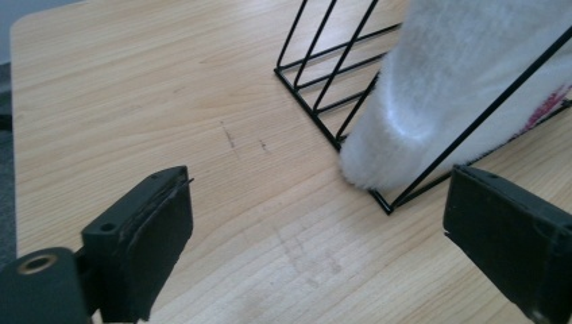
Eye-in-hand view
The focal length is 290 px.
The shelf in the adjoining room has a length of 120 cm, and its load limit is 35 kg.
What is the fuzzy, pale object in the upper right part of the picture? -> A whitish, plush fabric item
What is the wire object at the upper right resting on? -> It is resting on a light wooden surface.
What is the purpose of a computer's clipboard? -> A clipboard temporarily stores copied or cut data so that it can be pasted elsewhere.
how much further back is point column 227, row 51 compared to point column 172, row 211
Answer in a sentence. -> From the camera, point column 227, row 51 is more distant than point column 172, row 211 by 20.8 cm.
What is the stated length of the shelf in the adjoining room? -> The stated length of the shelf is 120 cm.
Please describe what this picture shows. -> The picture shows a light wooden surface with a black wire rack or basket holding a fuzzy, whitish item, viewed between two dark gripper fingers.
